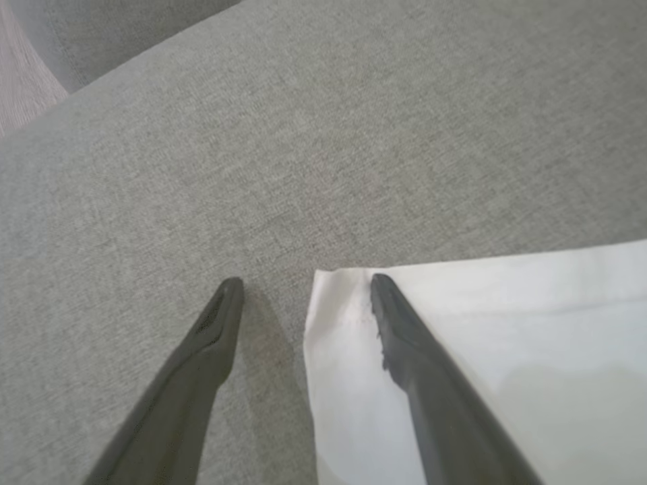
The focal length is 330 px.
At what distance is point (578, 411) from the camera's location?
0.090 m

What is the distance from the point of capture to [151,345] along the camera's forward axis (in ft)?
0.337

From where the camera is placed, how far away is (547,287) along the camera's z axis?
0.316 feet

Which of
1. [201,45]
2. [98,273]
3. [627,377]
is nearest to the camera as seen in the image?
[627,377]

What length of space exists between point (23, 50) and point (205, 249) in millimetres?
796

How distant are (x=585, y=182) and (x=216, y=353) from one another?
0.120 meters

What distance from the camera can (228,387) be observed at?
0.097m

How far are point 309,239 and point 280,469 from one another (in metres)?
0.070

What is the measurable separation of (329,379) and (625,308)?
8.6 cm

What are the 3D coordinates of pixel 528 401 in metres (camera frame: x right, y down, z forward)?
(0.057, 0.044, 0.091)

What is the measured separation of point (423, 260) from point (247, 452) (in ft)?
0.257

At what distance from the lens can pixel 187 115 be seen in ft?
0.421

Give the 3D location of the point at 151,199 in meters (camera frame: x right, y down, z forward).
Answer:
(-0.063, -0.016, 0.118)

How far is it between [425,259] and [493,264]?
0.064ft

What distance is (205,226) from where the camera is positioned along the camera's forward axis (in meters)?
0.113

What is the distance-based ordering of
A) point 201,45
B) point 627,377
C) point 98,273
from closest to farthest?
1. point 627,377
2. point 98,273
3. point 201,45

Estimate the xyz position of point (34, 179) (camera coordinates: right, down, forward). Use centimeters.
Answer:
(-12.2, -2.7, 13.0)

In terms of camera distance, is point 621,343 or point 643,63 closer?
point 621,343

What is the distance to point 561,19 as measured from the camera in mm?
124

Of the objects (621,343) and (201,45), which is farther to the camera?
(201,45)

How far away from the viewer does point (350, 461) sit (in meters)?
0.090

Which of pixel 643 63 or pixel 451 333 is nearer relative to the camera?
pixel 451 333

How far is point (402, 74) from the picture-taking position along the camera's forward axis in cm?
12.3
